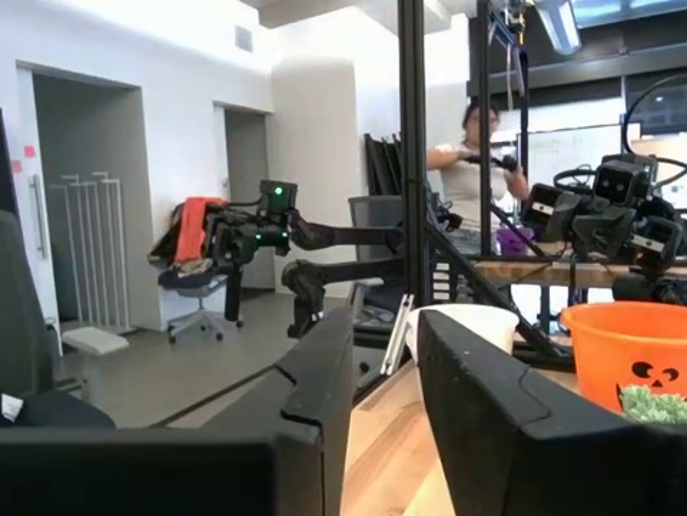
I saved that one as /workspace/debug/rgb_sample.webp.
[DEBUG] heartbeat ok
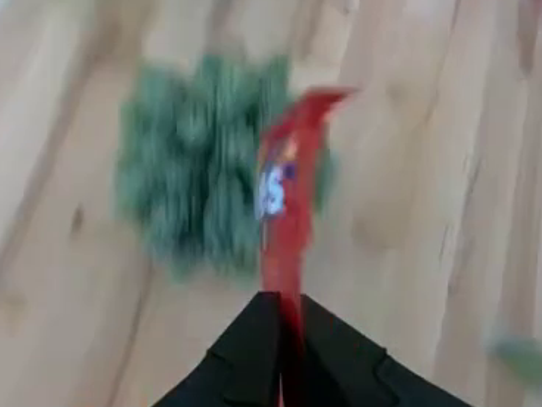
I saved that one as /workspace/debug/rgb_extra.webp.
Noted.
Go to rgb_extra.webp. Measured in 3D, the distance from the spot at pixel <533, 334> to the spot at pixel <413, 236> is 0.4 feet.
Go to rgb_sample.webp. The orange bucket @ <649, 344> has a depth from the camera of 1.4 feet.
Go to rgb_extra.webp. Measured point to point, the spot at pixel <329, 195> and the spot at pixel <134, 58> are 0.7 feet apart.
